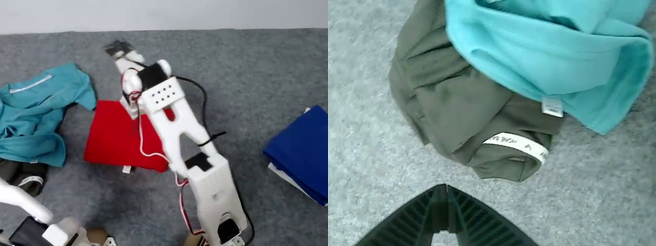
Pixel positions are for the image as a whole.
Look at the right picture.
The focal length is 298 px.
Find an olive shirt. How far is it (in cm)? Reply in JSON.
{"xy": [459, 109], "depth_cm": 20.5}
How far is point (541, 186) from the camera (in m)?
0.245
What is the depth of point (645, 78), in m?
0.205
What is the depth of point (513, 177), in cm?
23.9
